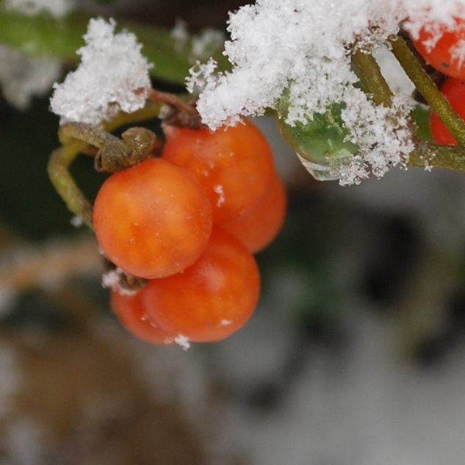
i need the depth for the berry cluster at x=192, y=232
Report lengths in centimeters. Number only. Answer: 8.3
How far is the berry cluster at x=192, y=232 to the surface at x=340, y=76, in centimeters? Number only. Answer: 1.6
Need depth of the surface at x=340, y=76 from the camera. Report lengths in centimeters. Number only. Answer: 8.0
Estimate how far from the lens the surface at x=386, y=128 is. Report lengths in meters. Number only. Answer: 0.080
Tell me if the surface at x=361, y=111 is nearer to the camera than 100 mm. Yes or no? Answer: yes
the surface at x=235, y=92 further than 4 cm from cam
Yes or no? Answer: yes
